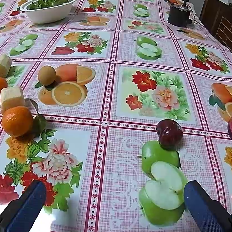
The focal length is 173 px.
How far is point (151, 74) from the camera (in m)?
0.243
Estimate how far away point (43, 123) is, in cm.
17.3
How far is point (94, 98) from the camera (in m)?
0.208
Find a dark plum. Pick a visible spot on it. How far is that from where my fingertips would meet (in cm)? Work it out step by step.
Where the fingertips would meet: at (115, 180), depth ≈ 12.9 cm
Dark plum: at (169, 134), depth ≈ 16.2 cm
Ahead = object depth − fingertip depth = 16.2 − 12.9 = 3.3 cm
Right of the fingertips ≈ 5.3 cm
Down from the fingertips ≈ -3.5 cm
Distance = √(ahead² + right² + down²) = √(3.3² + 5.3² + (-3.5)²) = 7.2 cm
